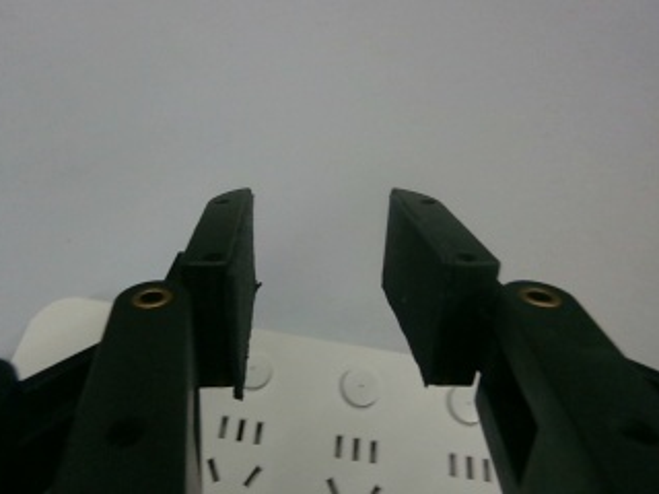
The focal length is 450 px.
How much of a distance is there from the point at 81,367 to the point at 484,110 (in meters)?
0.312

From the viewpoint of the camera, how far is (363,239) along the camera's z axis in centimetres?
24.7

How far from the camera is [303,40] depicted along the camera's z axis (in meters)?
0.330

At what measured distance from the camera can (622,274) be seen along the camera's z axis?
263mm

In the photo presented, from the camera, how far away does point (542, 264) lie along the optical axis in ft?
0.847

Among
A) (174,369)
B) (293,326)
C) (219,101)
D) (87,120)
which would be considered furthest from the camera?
(219,101)

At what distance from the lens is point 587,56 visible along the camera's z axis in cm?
37.1

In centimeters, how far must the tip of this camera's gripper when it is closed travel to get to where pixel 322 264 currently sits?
12.8

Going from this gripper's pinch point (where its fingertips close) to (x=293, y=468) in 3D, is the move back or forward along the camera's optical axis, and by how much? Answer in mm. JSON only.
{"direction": "forward", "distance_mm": 48}

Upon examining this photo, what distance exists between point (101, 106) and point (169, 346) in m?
0.254

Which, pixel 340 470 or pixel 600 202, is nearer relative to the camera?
pixel 340 470

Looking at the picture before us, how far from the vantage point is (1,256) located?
0.675 ft

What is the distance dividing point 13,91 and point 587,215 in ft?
1.179

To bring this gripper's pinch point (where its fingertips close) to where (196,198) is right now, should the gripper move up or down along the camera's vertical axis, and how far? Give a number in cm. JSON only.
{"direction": "up", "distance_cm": 2.2}

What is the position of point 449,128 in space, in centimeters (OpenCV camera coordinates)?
(7.9, -7.9, 30.4)

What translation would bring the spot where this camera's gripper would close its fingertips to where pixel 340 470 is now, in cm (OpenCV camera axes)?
(0.9, 8.4, 5.0)

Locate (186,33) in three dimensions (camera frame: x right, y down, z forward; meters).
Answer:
(-0.104, -0.154, 0.314)

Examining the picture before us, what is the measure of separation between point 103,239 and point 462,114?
242mm

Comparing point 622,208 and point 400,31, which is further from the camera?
point 400,31

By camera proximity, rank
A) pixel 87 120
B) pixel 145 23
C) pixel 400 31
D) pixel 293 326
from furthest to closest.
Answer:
1. pixel 400 31
2. pixel 145 23
3. pixel 87 120
4. pixel 293 326

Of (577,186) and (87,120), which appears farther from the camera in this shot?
(577,186)

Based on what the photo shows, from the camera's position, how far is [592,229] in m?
0.277

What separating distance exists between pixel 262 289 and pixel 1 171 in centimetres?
15.9

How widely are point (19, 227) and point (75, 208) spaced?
0.028 m

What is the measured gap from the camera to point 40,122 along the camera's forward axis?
250 millimetres

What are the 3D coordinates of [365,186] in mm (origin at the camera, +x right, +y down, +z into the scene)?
(21, -36, 267)

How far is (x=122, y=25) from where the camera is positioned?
0.306 metres
